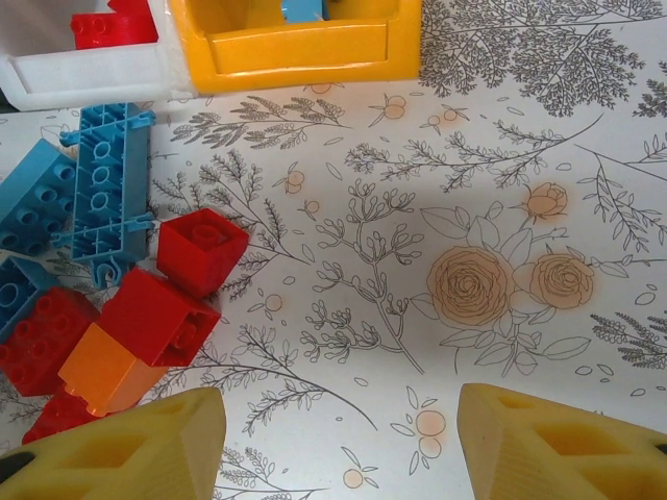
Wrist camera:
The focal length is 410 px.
> In the photo, do the fingertips sit to the right or to the left of the orange brick at <100, 372>?
right
> Must the long blue brick at <112, 223> travel right to line up horizontally with the gripper, which stays where it is? True or false?
true
> gripper needs to line up with the white bin at <45, 75>. which way should it move sideways, left or right?
left
> Vertically in the image, from the white bin at <45, 75> to the long blue brick at <112, 223>: up or down?
down
> To land on the long blue brick at <112, 223>, should the orange brick at <100, 372> move up or down on screen?
up
